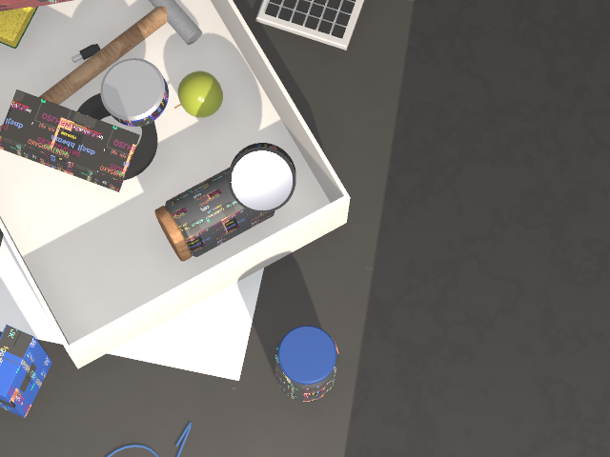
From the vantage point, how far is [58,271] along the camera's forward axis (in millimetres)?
2221

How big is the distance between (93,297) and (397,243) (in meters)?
1.05

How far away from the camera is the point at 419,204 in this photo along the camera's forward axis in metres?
3.18

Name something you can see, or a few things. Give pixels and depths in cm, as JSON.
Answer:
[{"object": "can", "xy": [134, 92], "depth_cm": 219.4}]

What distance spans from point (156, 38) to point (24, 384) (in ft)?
1.71

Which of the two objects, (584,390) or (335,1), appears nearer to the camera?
(335,1)

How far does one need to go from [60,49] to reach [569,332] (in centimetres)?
123.3

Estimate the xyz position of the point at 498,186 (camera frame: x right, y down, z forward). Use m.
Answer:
(0.362, -0.080, 3.189)

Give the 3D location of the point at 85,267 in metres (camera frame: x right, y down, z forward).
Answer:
(-0.288, 0.051, 2.223)

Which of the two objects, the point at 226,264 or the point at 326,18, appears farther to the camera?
the point at 326,18

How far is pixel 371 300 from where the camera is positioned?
3128mm

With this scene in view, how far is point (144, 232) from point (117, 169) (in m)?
0.15

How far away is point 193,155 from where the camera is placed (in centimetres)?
226.5

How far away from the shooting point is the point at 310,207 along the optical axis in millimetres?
2249

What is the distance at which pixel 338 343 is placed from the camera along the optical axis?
220.5cm

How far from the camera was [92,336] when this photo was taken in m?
2.08

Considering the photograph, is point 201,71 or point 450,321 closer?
point 201,71

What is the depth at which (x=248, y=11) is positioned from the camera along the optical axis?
2.32 meters
